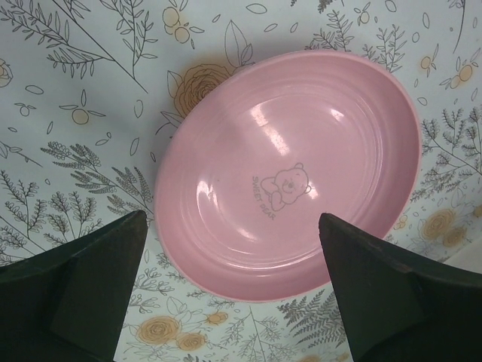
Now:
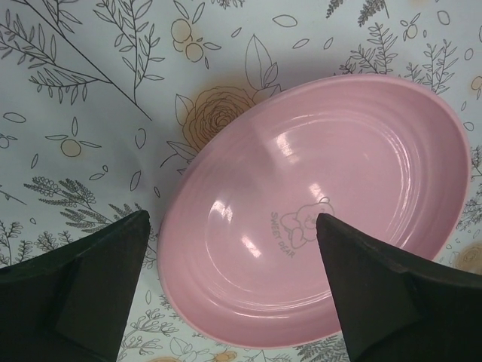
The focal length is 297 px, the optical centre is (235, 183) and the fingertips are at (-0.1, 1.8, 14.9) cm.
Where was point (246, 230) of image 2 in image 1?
[230, 192]
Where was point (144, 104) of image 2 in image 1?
[141, 79]
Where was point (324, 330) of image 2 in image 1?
[305, 287]
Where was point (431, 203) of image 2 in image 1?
[393, 169]
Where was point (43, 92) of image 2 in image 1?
[58, 68]
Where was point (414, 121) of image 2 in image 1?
[371, 94]
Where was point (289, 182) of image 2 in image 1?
[266, 149]
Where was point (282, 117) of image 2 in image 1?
[255, 89]
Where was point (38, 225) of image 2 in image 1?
[51, 186]
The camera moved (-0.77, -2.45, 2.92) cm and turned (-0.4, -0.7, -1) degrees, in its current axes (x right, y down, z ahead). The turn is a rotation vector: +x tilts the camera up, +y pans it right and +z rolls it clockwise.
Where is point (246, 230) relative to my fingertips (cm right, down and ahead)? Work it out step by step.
Same point in image 1: (230, 192)
Lens distortion: small
Without the rotation = (230, 192) rotated by (0.4, 0.7, 1) degrees = (233, 190)
Parallax in y = 190 - 230 = -40 px
Pixels from centre = 190 - 183 = 7 px
Depth = (focal length * move down - pixels from centre * move ahead) / parallax = (297 * (-2.45) - 7 * 2.92) / (-40) = (-727.65 - 20.44) / (-40) = -748.09 / (-40) = 18.7 cm
Right of the camera = (x - centre x) * depth / focal length = (246 - 235) * 18.7 / 297 = 0.7 cm
Down from the camera = (y - centre y) * depth / focal length = (230 - 183) * 18.7 / 297 = 3.0 cm
Offset = (right, down, depth) - fingertips = (0.7, 3.0, 18.7) - (-0.1, 1.8, 14.9) = (0.8, 1.2, 3.8) cm
Would closing now pinch that exact spot? no
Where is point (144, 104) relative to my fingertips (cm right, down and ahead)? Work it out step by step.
Same point in image 1: (141, 79)
Lens distortion: small
Without the rotation = (141, 79) rotated by (0.4, 0.7, 1) degrees = (147, 75)
Parallax in y = 75 - 104 = -29 px
Pixels from centre = 75 - 183 = -108 px
Depth = (focal length * move down - pixels from centre * move ahead) / parallax = (297 * (-2.45) - (-108) * 2.92) / (-29) = (-727.65 - (-315.36)) / (-29) = -412.29 / (-29) = 14.2 cm
Right of the camera = (x - centre x) * depth / focal length = (144 - 235) * 14.2 / 297 = -4.4 cm
Down from the camera = (y - centre y) * depth / focal length = (104 - 183) * 14.2 / 297 = -3.8 cm
Offset = (right, down, depth) - fingertips = (-4.4, -3.8, 14.2) - (-0.1, 1.8, 14.9) = (-4.3, -5.6, -0.7) cm
Would closing now pinch that exact spot? no
